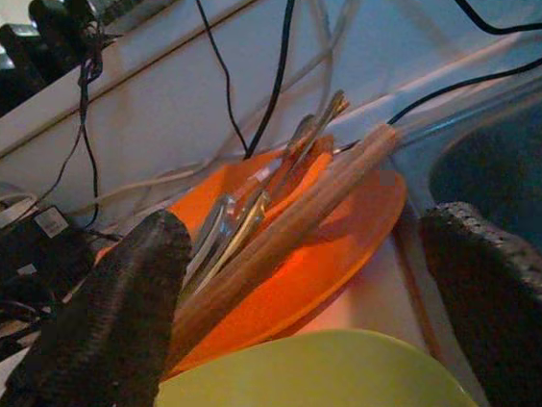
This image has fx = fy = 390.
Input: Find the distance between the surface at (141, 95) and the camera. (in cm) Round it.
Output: 46 cm
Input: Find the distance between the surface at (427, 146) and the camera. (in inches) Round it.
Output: 14 in
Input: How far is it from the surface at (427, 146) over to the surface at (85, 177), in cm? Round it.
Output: 43 cm
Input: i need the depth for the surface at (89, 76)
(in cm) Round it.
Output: 37 cm
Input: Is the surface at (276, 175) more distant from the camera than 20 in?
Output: no
